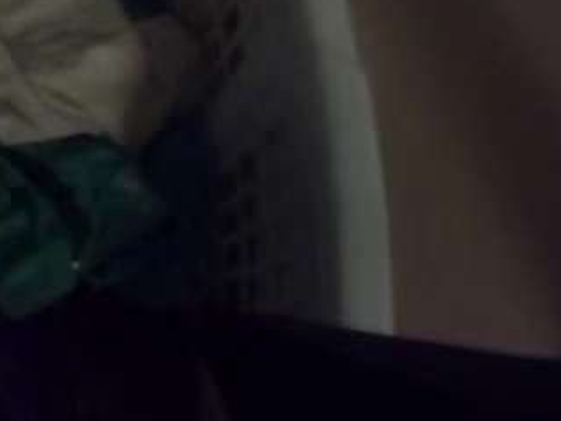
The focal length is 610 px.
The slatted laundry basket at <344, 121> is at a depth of 9.3 inches.
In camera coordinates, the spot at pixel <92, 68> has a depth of 13.4 inches.
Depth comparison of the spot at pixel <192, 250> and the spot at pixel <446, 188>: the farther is the spot at pixel <192, 250>.
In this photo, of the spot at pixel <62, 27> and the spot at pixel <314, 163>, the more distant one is the spot at pixel <62, 27>.
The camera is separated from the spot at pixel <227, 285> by 13.4 inches.
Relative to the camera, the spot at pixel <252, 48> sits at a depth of 11.7 inches.
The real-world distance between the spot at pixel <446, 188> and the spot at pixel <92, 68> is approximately 8.4 inches.
